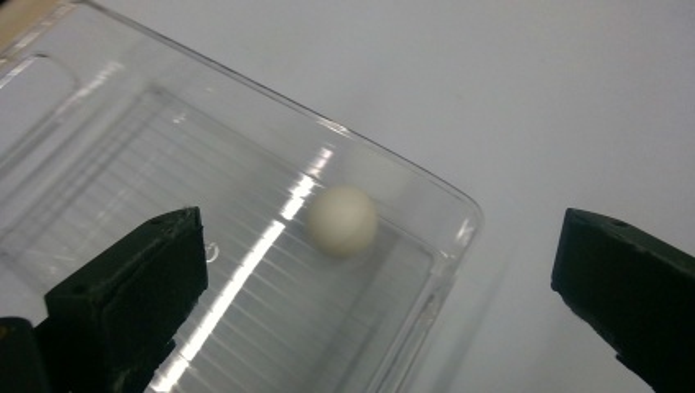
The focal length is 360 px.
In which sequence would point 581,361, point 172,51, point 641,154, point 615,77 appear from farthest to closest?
point 172,51
point 615,77
point 641,154
point 581,361

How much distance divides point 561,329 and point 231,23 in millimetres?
328

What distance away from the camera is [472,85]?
0.869 ft

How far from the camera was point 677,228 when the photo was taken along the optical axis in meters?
0.22

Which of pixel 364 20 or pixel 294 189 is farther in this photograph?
pixel 364 20

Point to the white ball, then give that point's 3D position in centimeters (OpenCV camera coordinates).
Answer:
[341, 221], at (-0.3, 1.3, 18.7)

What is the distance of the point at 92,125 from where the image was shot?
26.8 cm

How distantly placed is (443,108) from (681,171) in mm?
159

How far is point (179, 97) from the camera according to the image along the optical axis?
275 mm

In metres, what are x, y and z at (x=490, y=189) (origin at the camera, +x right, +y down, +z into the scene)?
(0.095, -0.005, 0.235)

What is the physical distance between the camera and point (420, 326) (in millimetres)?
207

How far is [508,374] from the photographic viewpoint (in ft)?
0.64

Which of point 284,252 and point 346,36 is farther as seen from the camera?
point 346,36

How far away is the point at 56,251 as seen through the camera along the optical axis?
233mm

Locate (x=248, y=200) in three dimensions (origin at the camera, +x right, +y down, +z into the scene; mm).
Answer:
(-67, 3, 239)

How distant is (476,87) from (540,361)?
186 millimetres

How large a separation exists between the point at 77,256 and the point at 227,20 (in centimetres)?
21.5

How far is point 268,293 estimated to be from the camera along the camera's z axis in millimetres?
216
